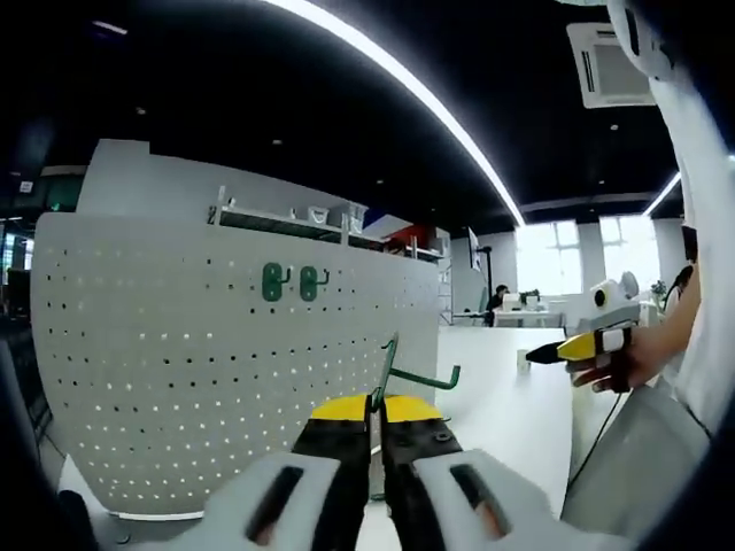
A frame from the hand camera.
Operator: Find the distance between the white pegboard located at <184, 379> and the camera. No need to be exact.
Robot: 18 centimeters
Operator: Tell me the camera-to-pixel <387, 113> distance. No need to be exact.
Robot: 204 centimeters
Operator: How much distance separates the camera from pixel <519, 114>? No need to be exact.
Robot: 184 centimeters
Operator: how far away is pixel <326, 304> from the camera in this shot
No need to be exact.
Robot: 32 centimeters
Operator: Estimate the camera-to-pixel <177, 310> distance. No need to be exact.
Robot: 18 centimeters
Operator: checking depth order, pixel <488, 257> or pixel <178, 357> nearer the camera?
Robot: pixel <178, 357>
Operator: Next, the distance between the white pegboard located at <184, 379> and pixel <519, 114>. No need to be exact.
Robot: 316 centimeters
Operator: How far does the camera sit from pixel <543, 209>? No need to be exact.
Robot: 438 centimeters
